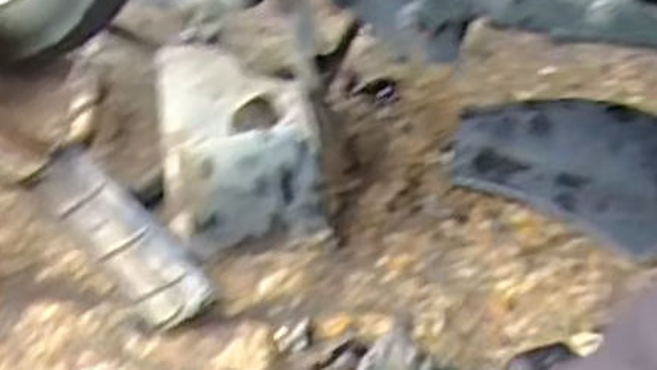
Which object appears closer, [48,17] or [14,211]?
[14,211]

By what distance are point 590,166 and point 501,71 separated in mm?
248

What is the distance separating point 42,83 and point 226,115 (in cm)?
26.2

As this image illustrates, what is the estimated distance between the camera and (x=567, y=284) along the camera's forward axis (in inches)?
31.28

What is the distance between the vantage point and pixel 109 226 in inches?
32.35

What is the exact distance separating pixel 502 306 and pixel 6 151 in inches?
17.04

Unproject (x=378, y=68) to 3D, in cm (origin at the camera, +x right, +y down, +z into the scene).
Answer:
(5.2, -12.3, 101.6)

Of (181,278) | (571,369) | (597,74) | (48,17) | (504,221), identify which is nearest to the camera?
(571,369)

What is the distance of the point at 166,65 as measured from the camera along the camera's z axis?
92.8 cm

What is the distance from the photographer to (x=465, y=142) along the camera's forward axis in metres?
0.886

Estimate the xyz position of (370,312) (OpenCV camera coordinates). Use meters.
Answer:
(0.033, 0.101, 0.764)

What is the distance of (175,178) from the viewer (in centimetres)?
77.0

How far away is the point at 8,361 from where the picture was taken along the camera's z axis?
719 millimetres

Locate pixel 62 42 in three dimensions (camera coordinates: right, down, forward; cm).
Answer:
(-26.6, -14.3, 96.5)

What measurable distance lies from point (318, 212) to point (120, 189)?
0.576 ft

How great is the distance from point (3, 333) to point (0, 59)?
0.405 metres

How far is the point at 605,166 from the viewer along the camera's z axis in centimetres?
84.2

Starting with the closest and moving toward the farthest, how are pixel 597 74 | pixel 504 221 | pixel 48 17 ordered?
pixel 504 221
pixel 48 17
pixel 597 74

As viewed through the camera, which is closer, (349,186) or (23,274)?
(23,274)

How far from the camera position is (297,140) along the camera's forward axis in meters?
0.782

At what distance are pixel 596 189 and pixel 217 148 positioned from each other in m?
0.330

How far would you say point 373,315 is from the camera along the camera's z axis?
760 mm
